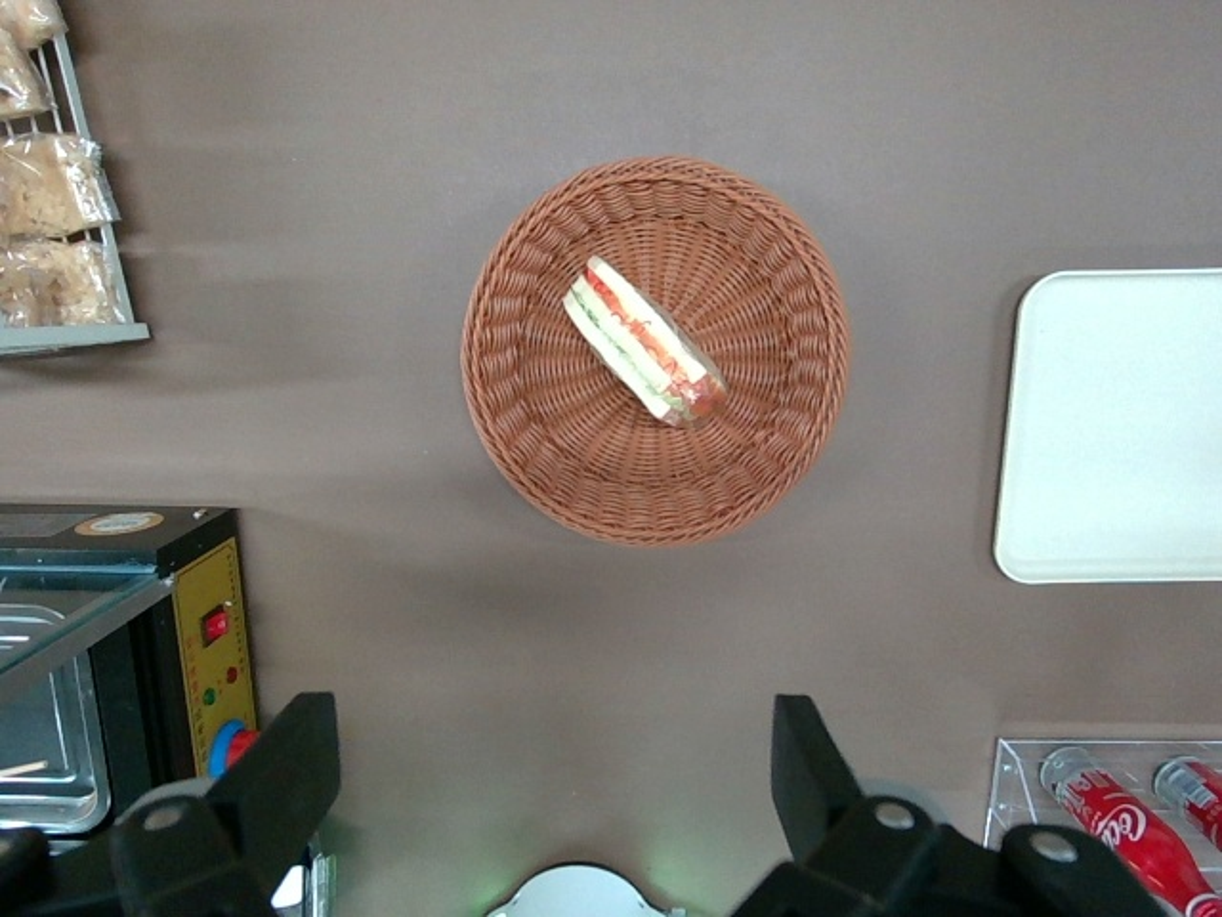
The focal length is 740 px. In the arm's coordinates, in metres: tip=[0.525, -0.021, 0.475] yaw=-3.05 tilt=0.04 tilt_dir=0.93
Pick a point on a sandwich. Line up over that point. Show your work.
Sandwich: at (646, 344)
Where the gripper would land: (613, 423)
Offset right in the picture ≈ 0.025 m
Offset up in the picture ≈ 0.067 m
Picture right, in the arm's axes = (cos(yaw), sin(yaw)) = (cos(-3.05), sin(-3.05)) = (-0.996, -0.091)
Picture up, in the arm's axes = (-sin(yaw), cos(yaw)) = (0.091, -0.996)
Move = offset right × picture right + offset up × picture up = 0.025 × (-0.996, -0.091) + 0.067 × (0.091, -0.996) = (-0.019, -0.069) m
Goal = tip + move = (0.525, -0.021) + (-0.019, -0.069) = (0.506, -0.090) m
Distance to move = √((-0.019)² + (-0.069)²) = 0.072 m
Lined up to begin with (within 0.02 m)? 0.072 ≥ 0.02, so no
